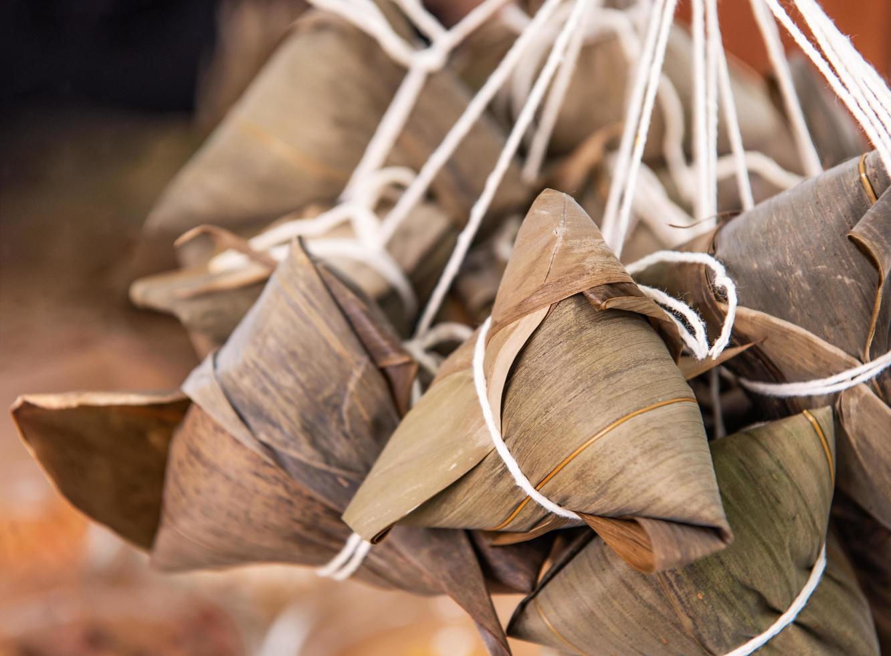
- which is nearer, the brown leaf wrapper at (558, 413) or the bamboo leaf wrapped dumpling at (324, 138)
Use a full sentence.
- Of the brown leaf wrapper at (558, 413) and the bamboo leaf wrapped dumpling at (324, 138), the shallower in depth is the brown leaf wrapper.
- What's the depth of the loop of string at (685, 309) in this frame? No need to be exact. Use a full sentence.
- Seen from the camera, the loop of string at (685, 309) lies at a depth of 19 cm.
